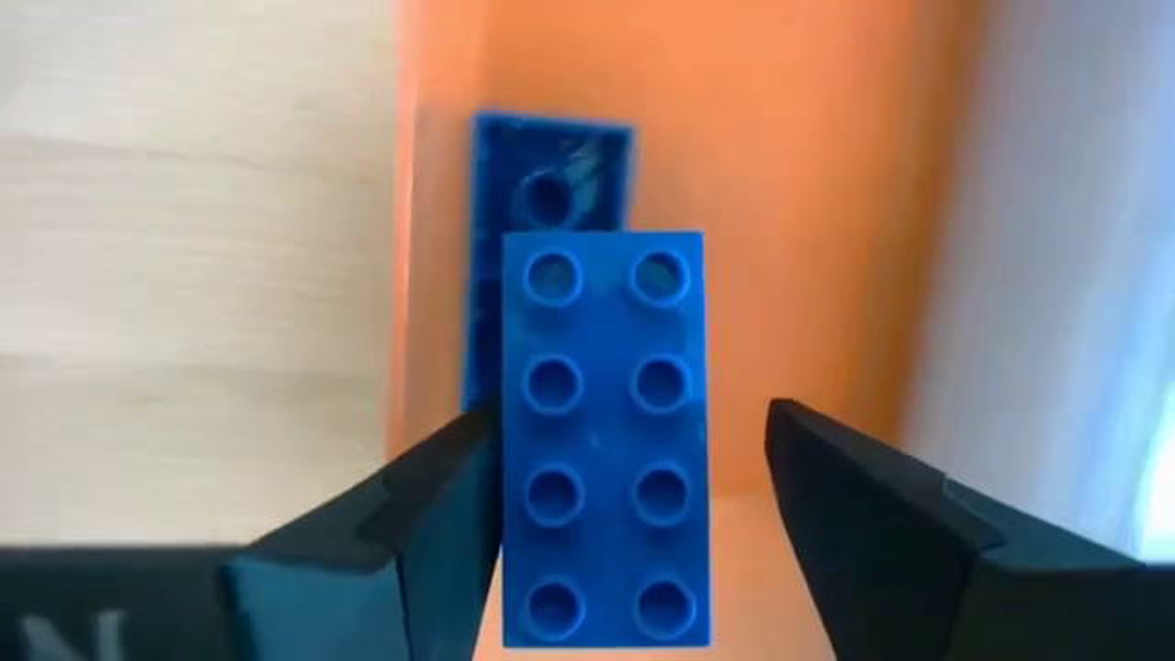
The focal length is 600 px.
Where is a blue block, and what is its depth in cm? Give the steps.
Position in the image: (604, 437)
Edges: (504, 439), (706, 436)
Span in pixels = sqrt((706 - 504)**2 + (439 - 436)**2) = 202 px
Physical span ~ 3.1 cm
Distance = focal length * physical span / span in pixels = 600 * 3.1 / 202 = 9.2 cm
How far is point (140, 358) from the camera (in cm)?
13.4
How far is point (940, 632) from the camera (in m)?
0.062
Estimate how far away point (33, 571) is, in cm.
3.5
